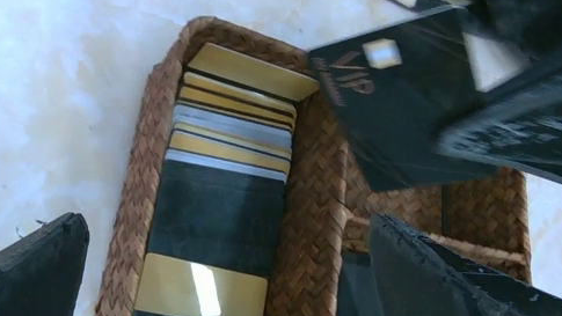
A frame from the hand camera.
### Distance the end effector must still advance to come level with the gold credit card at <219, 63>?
17.6 cm

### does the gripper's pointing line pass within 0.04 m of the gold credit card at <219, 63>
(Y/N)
N

